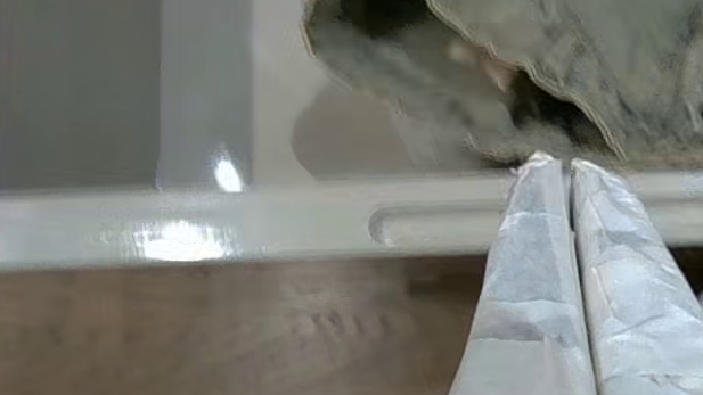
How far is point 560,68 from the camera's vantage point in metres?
0.322

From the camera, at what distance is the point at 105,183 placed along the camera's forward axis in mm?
462

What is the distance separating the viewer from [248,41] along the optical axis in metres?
0.514

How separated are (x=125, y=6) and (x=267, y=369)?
0.527 meters

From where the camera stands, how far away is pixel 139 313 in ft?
3.130

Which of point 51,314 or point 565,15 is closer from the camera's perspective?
point 565,15

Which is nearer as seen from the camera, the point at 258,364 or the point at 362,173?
the point at 362,173

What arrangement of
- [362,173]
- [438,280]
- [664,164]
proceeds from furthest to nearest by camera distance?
[438,280], [362,173], [664,164]

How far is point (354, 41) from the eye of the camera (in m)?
0.359

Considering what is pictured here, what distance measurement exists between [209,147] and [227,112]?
0.026 meters

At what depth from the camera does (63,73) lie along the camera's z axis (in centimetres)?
43.1

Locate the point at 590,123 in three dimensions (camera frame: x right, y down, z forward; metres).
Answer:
(0.109, -0.034, 0.326)

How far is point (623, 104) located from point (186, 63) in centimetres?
29.8

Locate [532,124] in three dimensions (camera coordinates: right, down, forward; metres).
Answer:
(0.085, -0.034, 0.336)

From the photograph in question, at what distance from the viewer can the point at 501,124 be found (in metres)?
0.341

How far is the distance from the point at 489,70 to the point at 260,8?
8.71 inches

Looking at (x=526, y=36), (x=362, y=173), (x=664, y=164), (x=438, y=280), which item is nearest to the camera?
(x=664, y=164)

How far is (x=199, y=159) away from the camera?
0.513m

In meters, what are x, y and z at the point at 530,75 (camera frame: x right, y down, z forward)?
(0.080, -0.055, 0.324)

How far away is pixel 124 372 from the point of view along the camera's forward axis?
0.949 metres

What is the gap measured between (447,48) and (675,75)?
0.121 m

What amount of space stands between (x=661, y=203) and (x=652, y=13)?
16.6 cm

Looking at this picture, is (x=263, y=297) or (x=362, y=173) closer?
(x=362, y=173)
